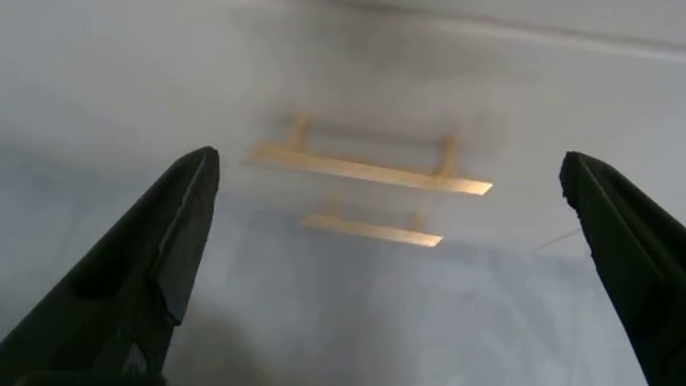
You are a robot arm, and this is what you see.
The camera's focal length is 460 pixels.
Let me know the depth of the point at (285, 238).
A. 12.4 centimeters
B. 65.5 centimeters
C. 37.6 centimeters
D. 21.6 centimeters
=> B
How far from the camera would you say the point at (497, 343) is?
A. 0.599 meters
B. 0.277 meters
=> A
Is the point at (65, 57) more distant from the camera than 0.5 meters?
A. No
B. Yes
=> A
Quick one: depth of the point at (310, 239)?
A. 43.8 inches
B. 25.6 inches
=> B
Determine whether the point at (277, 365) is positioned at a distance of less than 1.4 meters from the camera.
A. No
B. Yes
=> B
